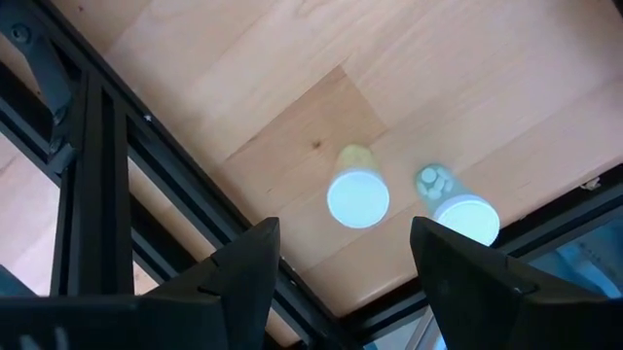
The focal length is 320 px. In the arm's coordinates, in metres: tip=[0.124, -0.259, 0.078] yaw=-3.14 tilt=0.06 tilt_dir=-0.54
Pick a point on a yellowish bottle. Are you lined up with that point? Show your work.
Yellowish bottle: at (357, 192)
Going straight down, the gripper lands at: (341, 202)
Error right in the picture ≈ 0.007 m
Error up in the picture ≈ 0.005 m
Picture right, in the arm's axes = (cos(yaw), sin(yaw)) = (cos(-3.14), sin(-3.14)) = (-1.000, -0.002)
Picture up, in the arm's axes = (-sin(yaw), cos(yaw)) = (0.002, -1.000)
Move = error right × picture right + error up × picture up = 0.007 × (-1.000, -0.002) + 0.005 × (0.002, -1.000) = (-0.007, -0.005) m
Goal = tip + move = (0.124, -0.259) + (-0.007, -0.005) = (0.117, -0.264) m
Length of the move = √((-0.007)² + (-0.005)²) = 0.009 m
Lined up (within 0.02 m)? 0.009 < 0.02, so yes
